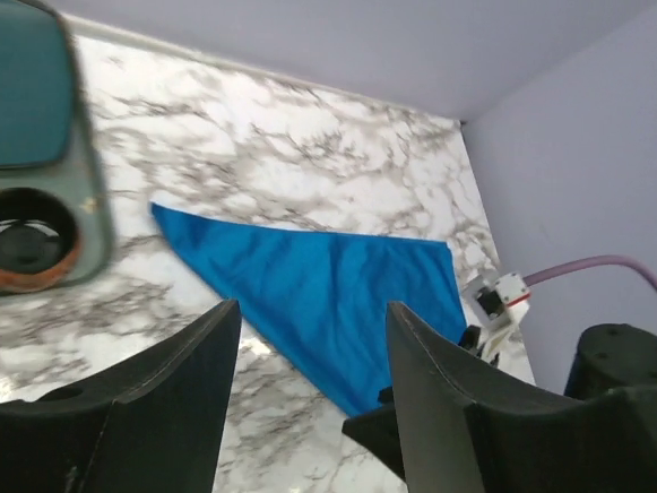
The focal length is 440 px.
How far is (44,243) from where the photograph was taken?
1.242 ft

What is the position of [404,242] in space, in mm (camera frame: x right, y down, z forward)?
(115, -6, 671)

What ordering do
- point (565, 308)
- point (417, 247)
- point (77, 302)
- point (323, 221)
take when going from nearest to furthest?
1. point (77, 302)
2. point (323, 221)
3. point (417, 247)
4. point (565, 308)

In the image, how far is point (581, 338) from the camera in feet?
0.920

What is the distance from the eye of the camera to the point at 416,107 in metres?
0.808

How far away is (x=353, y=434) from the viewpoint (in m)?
0.375

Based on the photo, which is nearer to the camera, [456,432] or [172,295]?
[456,432]

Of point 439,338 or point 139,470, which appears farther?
point 439,338

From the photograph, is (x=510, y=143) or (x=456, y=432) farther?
(x=510, y=143)

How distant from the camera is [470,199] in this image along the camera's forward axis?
0.817 m

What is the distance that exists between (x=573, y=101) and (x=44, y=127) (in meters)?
0.767

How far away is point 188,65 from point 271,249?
253 millimetres

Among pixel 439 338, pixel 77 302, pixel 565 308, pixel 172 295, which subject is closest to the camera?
pixel 439 338

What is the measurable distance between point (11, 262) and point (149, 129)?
0.207 meters

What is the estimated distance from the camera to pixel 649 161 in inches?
25.85

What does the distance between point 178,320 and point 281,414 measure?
15.0 cm

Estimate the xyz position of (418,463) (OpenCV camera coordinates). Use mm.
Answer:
(20, 48, 97)

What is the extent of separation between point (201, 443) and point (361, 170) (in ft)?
1.946

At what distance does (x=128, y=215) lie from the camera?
1.481 feet

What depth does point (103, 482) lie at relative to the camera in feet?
0.204

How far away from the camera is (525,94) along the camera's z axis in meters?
0.814

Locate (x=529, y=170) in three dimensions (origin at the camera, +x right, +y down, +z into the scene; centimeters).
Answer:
(36.7, -13.9, 80.6)

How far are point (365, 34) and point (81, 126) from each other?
1.243 feet
